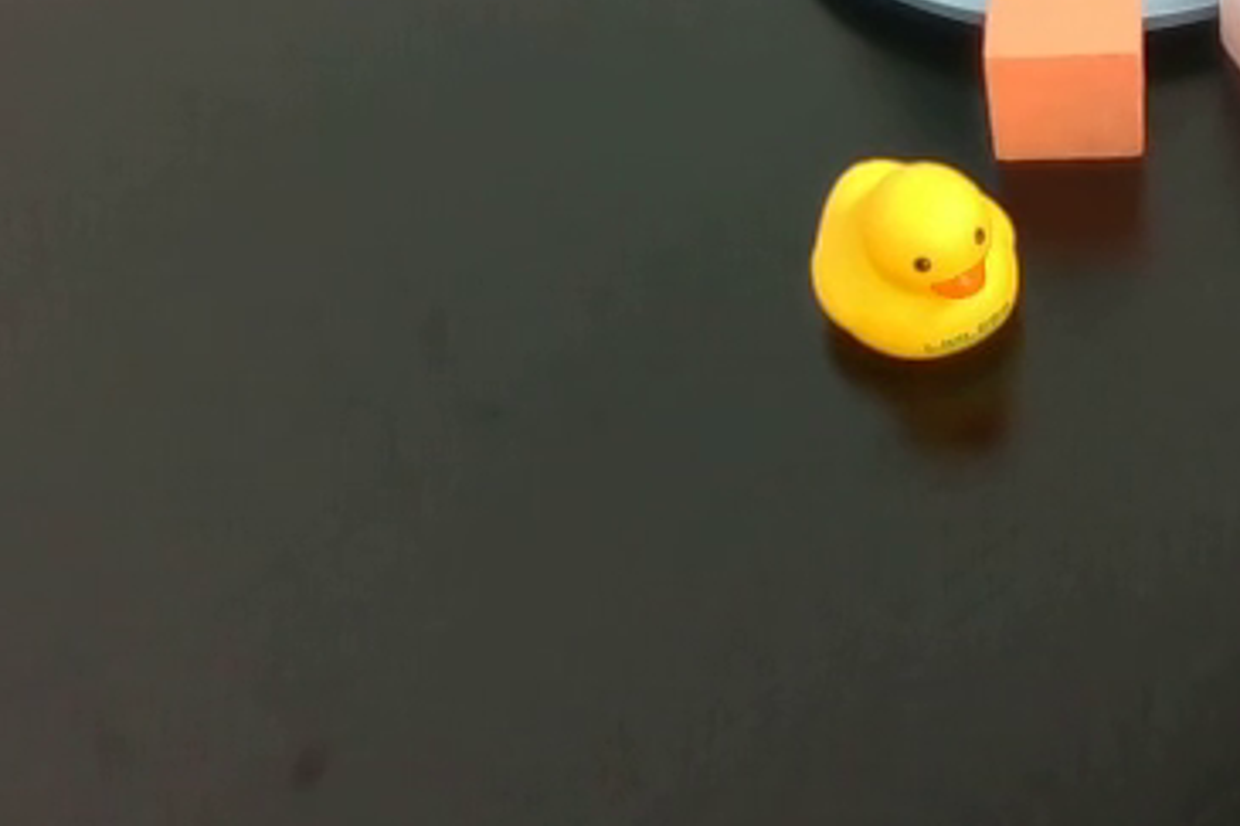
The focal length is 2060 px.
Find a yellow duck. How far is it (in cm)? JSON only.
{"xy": [915, 253], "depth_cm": 48.1}
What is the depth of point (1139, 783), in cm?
40.7
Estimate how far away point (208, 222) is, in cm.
57.2
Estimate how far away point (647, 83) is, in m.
0.589
